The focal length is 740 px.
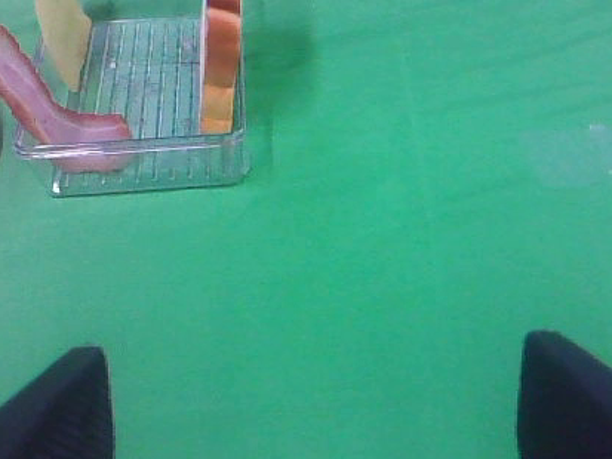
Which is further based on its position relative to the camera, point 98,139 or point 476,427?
point 98,139

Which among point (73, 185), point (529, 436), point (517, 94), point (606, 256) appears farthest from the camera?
point (517, 94)

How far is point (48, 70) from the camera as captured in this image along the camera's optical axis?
510 millimetres

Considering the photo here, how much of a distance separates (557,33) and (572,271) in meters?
0.210

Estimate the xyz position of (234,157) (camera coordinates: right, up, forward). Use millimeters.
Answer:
(-44, 44, 454)

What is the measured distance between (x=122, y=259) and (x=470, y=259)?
199 mm

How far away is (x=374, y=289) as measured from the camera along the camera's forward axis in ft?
1.350

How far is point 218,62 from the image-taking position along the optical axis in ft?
1.409

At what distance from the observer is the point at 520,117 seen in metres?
0.489

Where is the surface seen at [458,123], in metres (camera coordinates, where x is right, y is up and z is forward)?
(0.101, 0.070, 0.487)

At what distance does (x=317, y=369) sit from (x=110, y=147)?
176 millimetres

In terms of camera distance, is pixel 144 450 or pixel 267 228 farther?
pixel 267 228

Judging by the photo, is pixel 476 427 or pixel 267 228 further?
pixel 267 228

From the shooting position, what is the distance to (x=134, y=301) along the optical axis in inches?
16.16

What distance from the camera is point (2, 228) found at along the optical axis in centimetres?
44.1

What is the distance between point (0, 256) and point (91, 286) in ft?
0.194

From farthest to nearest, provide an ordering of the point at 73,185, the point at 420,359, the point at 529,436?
1. the point at 73,185
2. the point at 420,359
3. the point at 529,436

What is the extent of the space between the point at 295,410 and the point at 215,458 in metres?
0.044

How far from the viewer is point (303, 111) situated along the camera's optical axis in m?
0.496

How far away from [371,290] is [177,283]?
108 millimetres

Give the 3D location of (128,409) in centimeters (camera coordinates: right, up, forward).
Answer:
(-8.8, -8.9, 37.3)

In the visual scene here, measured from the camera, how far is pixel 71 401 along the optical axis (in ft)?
0.333

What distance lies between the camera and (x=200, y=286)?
1.360 ft
